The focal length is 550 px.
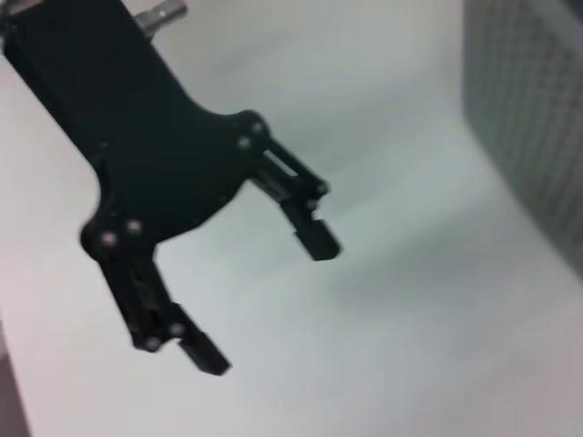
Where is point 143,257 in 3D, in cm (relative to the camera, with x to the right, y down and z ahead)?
(-4.9, 1.1, 17.6)

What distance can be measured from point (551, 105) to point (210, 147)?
0.156 meters

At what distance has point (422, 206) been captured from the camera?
358mm

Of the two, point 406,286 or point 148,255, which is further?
point 406,286

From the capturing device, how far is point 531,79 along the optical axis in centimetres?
25.1

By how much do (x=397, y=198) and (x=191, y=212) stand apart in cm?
20.9

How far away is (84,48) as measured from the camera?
6.14 inches

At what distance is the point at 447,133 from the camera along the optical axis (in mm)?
376

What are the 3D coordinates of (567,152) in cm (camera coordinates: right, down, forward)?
(12.2, -3.1, 25.2)

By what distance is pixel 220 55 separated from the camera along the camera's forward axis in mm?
453

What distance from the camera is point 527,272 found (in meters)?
0.325

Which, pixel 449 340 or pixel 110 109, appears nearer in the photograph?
pixel 110 109

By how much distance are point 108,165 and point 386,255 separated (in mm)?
218

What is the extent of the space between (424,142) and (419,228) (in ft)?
0.212

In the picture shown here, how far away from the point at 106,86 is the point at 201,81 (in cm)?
29.6

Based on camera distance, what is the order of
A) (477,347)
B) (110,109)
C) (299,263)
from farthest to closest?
(299,263) → (477,347) → (110,109)

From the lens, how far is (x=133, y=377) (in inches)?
13.98

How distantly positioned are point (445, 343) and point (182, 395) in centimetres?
16.2

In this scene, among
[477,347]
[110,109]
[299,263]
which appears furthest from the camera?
[299,263]

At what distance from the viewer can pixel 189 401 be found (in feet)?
1.115

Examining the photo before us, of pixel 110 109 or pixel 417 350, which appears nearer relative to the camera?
pixel 110 109

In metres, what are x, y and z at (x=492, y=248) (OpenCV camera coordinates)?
(0.118, 0.016, 0.336)

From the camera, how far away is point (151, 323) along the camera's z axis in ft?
0.598
